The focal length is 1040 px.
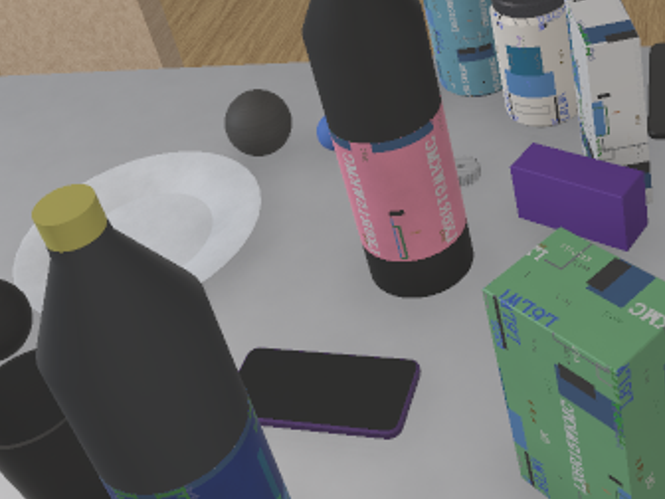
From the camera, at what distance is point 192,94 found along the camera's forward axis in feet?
3.845

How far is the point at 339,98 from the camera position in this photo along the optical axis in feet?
2.375

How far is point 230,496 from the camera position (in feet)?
1.878

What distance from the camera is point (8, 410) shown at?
29.19 inches

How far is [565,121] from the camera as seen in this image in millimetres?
964

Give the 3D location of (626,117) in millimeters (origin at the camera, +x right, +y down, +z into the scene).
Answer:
(231, -103, 798)

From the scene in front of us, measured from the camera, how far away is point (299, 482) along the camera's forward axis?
73.3 cm

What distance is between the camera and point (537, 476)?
0.668 meters

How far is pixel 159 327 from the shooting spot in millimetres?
506

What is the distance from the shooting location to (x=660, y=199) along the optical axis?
2.806ft

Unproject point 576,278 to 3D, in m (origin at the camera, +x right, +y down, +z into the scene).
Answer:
(0.135, 0.016, 0.571)

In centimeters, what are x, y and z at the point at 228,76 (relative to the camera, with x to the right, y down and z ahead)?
(-12.0, -19.9, 118.4)
